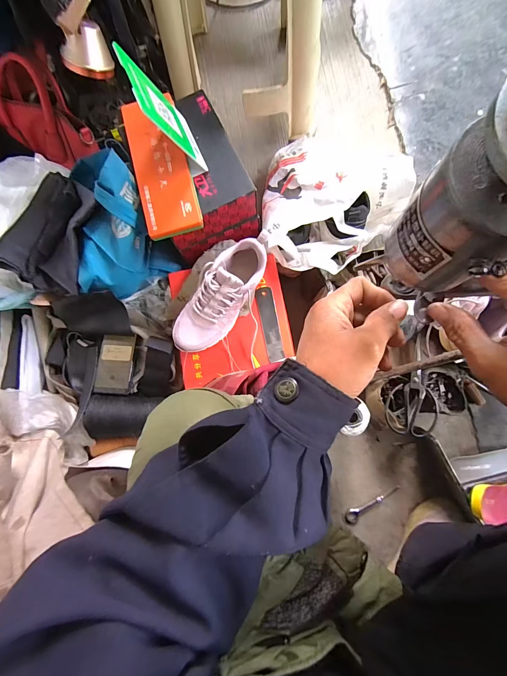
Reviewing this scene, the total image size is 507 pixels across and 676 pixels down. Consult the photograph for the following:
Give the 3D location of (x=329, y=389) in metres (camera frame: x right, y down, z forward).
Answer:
(0.055, 0.038, 0.225)

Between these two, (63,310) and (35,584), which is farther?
(63,310)

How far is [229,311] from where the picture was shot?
0.52 meters

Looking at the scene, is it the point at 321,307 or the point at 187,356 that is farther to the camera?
the point at 187,356

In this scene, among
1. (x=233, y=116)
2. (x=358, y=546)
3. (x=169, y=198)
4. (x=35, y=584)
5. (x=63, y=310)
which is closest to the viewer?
(x=35, y=584)

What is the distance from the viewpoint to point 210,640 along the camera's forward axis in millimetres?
200

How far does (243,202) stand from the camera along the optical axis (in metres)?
0.52

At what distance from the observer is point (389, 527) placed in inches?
24.35

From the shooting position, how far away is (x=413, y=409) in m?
0.59

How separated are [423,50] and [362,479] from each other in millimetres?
980

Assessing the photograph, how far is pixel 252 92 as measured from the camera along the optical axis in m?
0.60

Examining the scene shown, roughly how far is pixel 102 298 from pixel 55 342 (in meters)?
0.16

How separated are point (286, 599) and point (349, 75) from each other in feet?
3.24

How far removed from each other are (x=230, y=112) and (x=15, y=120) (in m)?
0.44

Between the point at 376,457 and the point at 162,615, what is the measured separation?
55.5 cm

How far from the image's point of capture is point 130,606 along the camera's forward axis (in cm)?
19.6

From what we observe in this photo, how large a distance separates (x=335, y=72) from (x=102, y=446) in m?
0.97

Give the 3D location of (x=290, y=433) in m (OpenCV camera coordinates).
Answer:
(0.028, 0.070, 0.226)

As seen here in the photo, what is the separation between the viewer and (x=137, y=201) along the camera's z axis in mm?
496

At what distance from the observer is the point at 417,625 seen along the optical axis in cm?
32.7

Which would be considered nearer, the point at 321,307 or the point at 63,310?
the point at 321,307

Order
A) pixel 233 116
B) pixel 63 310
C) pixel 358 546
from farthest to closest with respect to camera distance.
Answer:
pixel 233 116 > pixel 63 310 > pixel 358 546

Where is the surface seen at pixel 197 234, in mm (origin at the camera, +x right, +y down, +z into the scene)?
(-100, -184, 548)
